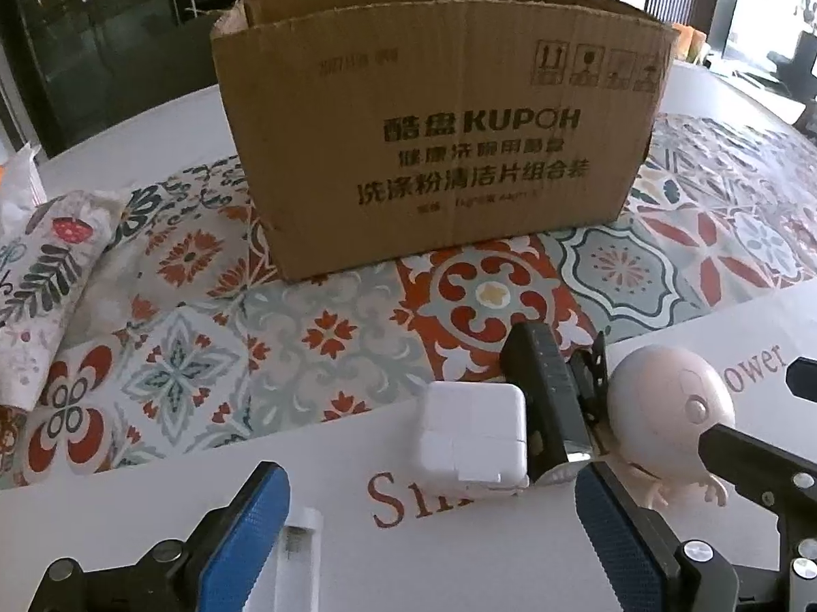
### Asked to hand over the right-hand one of the two as seen in the picture, which would you give, the white charger block @ (x=471, y=438) or the round pink night light?
the round pink night light

### Scanning the image from right to left, is the white charger block @ (x=471, y=438) passed before the round pink night light?
no

